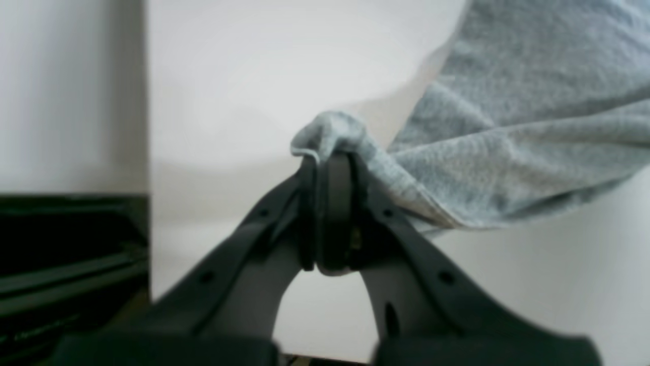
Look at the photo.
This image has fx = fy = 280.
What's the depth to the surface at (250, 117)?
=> Depth: 25.3 cm.
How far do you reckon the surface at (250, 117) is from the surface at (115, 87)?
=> Around 32.2 cm.
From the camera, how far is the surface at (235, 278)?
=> The camera is 6.2 cm from the surface at (235, 278).
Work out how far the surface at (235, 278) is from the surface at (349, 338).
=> Straight line: 19.6 cm.
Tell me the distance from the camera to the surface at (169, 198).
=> Roughly 27.1 cm from the viewpoint.
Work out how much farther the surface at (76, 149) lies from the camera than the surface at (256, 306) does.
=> About 31.9 cm.
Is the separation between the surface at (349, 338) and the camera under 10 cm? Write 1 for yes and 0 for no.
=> 0
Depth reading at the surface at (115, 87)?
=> Its depth is about 42.2 cm.
